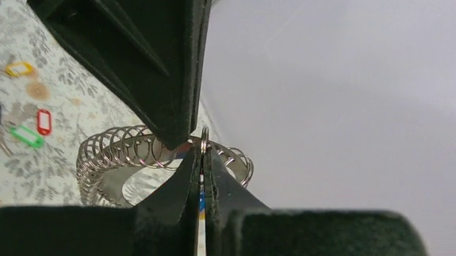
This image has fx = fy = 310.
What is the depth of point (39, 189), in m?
0.432
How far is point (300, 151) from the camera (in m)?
0.745
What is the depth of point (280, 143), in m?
0.778
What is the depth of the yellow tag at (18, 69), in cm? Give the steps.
Physical span ≈ 4.2 cm
Edges: (6, 72), (31, 66)
Apparent span = √((31 - 6)² + (72 - 66)²) = 26 px
Depth = focal length × physical span / apparent span = 310 × 4.2 / 26 = 50.1 cm
